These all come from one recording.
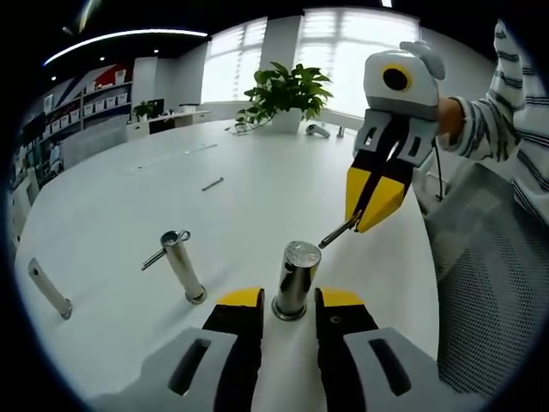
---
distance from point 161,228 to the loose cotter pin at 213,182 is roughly 5 in
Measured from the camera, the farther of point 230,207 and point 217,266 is point 230,207.
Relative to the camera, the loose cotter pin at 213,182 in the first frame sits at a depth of 11 in.
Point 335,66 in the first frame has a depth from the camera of 72 in.
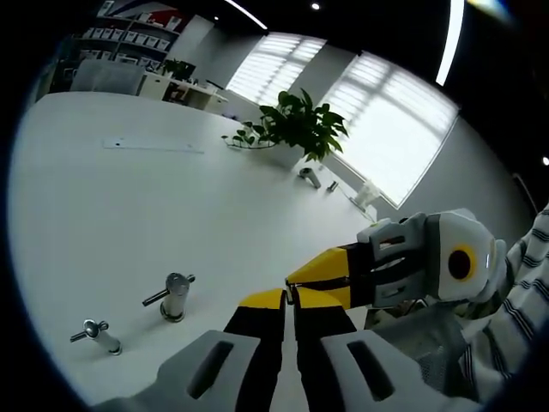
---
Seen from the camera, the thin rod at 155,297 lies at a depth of 4 in.
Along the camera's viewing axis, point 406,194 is 76 in out.
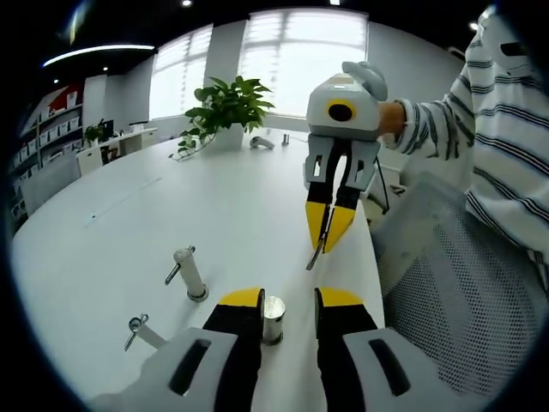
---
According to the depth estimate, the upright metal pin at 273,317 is 4 in from the camera.
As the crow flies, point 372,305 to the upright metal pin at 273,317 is 6 in.
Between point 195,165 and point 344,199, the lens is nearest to point 344,199.
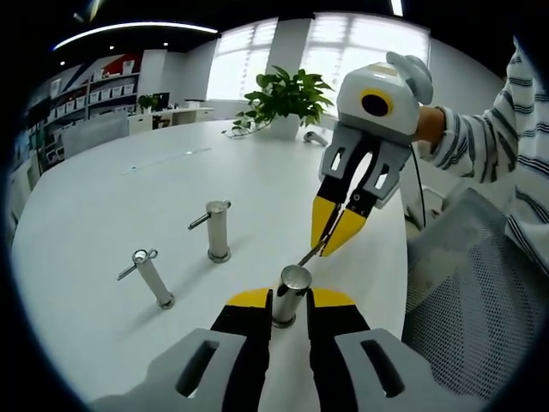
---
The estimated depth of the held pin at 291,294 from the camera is 4 in.
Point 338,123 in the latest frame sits 7 in from the camera.
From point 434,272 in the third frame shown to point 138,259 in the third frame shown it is 17 in.
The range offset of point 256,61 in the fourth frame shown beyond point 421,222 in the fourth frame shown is 54 in.
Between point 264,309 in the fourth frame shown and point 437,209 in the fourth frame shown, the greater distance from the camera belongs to point 437,209 in the fourth frame shown.
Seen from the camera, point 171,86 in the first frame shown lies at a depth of 135 in.
